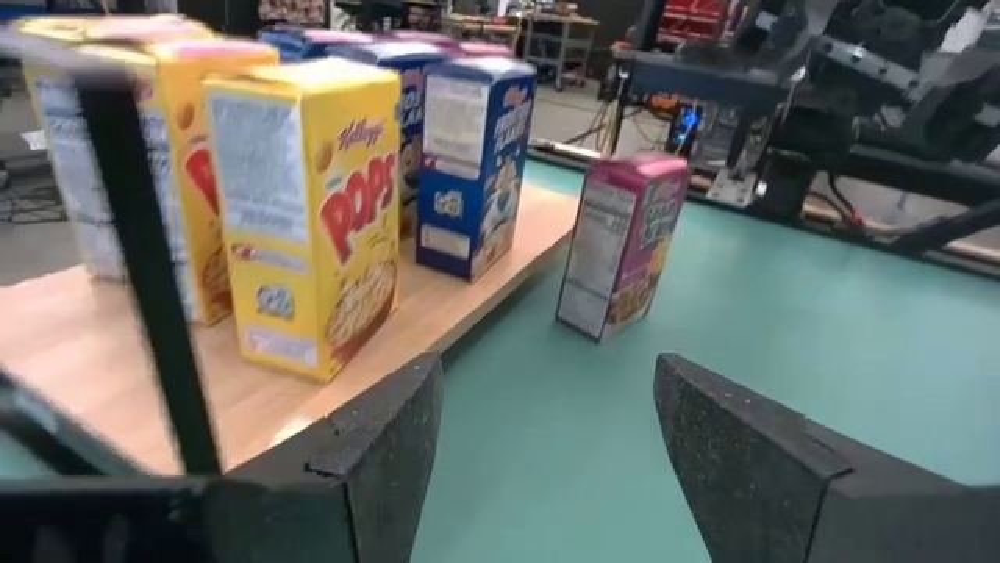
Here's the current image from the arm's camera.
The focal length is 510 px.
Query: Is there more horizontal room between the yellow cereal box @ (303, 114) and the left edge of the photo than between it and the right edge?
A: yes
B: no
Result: B
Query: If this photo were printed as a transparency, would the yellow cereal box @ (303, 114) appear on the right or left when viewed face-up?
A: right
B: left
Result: B
